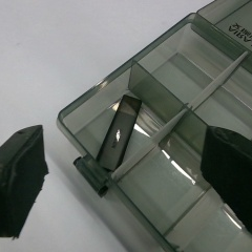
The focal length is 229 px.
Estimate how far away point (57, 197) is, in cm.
15.9
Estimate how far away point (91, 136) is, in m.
0.174
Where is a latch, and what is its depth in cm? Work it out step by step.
Position in the image: (91, 175)
Edge pixels: (81, 157), (106, 187)
Size in the image = √((106 − 81)² + (187 − 157)²) = 39 px
Actual size ≈ 2.3 cm
Distance from the camera = focal length × actual size ÷ size in the image = 229 × 2.3 ÷ 39 = 13.5 cm
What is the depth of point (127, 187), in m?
0.160
